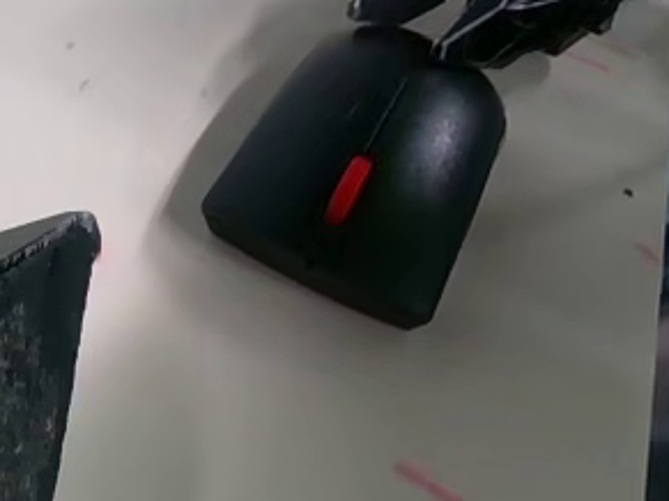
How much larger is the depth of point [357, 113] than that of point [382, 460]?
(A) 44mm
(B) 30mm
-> A
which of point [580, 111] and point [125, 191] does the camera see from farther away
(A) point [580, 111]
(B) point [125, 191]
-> A
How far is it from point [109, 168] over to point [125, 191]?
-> 8mm.
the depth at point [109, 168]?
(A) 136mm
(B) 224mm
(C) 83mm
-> B
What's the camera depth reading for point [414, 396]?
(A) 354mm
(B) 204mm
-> B
